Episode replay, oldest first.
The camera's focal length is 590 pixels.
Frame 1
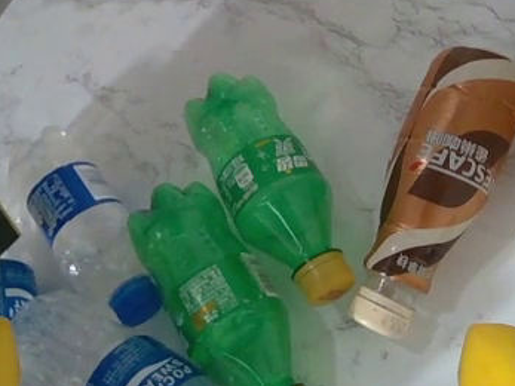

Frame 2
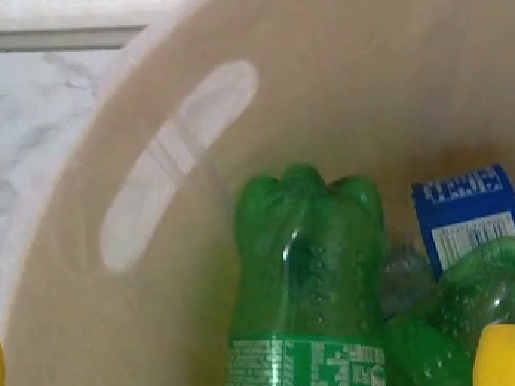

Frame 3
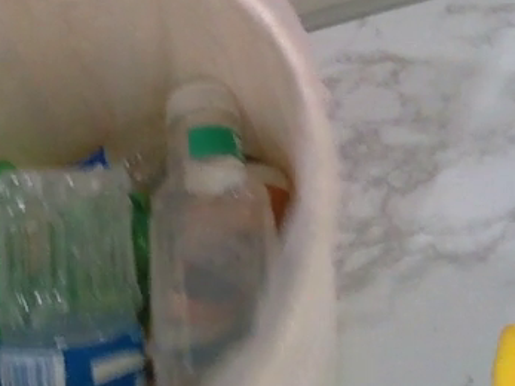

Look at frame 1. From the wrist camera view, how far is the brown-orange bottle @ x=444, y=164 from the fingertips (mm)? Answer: 241 millimeters
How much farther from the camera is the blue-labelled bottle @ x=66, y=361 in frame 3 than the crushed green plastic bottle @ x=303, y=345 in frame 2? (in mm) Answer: 32 millimeters
